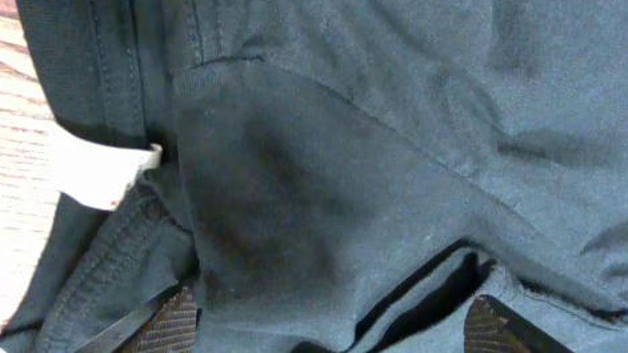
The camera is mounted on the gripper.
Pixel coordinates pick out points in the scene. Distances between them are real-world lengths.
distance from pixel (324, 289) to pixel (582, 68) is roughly 4.9 inches
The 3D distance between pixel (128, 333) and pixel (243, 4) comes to 3.7 inches.
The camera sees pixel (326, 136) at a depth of 6.0 inches.
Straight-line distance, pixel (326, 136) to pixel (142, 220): 2.8 inches.
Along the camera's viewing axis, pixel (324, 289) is 6.9 inches out.
